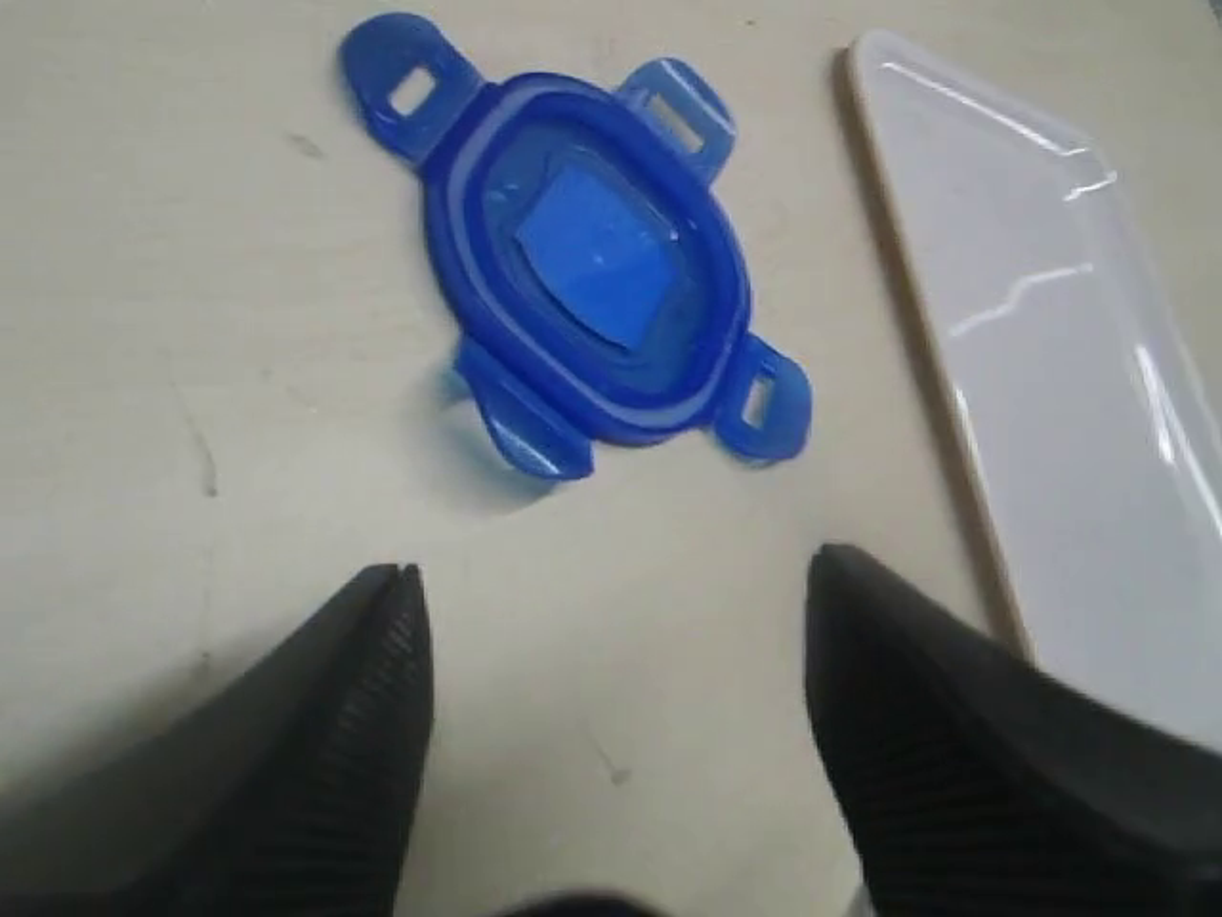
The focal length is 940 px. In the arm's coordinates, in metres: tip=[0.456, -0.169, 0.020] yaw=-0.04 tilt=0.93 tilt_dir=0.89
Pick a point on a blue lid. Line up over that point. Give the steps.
Blue lid: at (594, 287)
Going straight down, the gripper lands at: (437, 683)
Offset right in the picture ≈ 0.037 m
Offset up in the picture ≈ 0.086 m
Picture right, in the arm's axes = (cos(yaw), sin(yaw)) = (cos(-0.04), sin(-0.04)) = (0.999, -0.040)
Picture up, in the arm's axes = (-sin(yaw), cos(yaw)) = (0.040, 0.999)
Move = offset right × picture right + offset up × picture up = 0.037 × (0.999, -0.040) + 0.086 × (0.040, 0.999) = (0.040, 0.084) m
Goal = tip + move = (0.456, -0.169) + (0.040, 0.084) = (0.496, -0.085) m
Length of the move = √(0.040² + 0.084²) = 0.093 m
Lined up before the move (within 0.02 m)? 0.093 ≥ 0.02, so no
